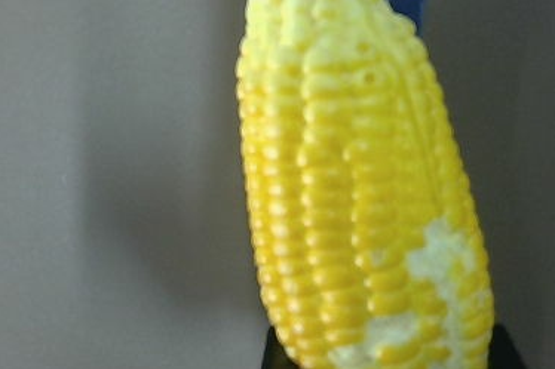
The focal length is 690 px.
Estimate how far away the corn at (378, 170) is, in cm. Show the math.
True size ≈ 4.1 cm
Edges: (246, 192), (459, 157)
Size in the image = √((459 − 246)² + (192 − 157)²) = 216 px
Distance = focal length × true size / size in the image = 690 × 4.1 / 216 = 13.1 cm
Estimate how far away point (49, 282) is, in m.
0.165
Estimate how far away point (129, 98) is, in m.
0.159
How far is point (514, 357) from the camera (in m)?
0.137
